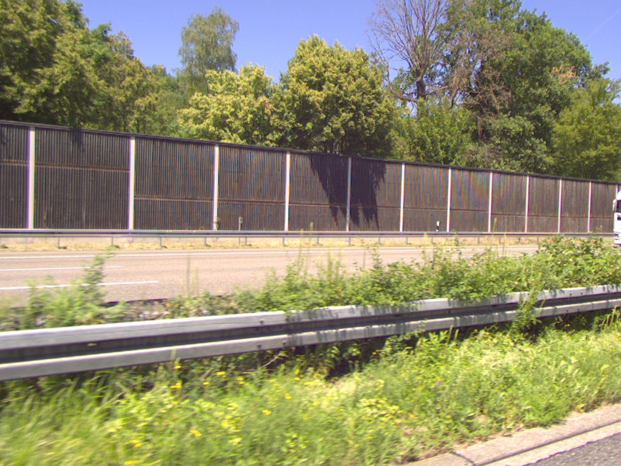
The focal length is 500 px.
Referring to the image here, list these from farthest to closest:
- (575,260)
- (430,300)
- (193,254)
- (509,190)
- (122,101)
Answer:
(122,101) → (509,190) → (193,254) → (575,260) → (430,300)

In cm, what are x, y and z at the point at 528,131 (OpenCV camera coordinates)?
(2030, -905, 4588)

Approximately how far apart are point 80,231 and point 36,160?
52.7ft

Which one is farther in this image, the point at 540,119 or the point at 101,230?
the point at 540,119

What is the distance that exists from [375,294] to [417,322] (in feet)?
1.87

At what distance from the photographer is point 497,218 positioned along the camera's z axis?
1397 inches

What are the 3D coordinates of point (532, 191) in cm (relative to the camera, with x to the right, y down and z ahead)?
(1674, -302, 3734)

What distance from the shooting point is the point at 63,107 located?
2325cm

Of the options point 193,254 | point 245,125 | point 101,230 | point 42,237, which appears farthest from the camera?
point 245,125

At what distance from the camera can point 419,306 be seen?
4785mm

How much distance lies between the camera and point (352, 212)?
2915cm

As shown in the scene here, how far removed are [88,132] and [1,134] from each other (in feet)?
10.6

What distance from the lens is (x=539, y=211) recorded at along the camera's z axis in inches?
1495

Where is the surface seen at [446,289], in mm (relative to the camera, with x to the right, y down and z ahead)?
(1350, 541, 4956)

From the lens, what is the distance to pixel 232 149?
82.2 ft

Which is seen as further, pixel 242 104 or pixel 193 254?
pixel 242 104

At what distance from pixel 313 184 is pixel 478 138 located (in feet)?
93.4

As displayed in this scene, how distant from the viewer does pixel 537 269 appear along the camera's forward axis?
5796 millimetres

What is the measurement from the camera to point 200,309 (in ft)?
13.9

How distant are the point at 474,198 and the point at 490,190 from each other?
167 cm

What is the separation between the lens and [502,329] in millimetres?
5508

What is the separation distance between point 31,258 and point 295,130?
998 inches

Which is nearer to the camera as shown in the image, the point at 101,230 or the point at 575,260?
the point at 575,260
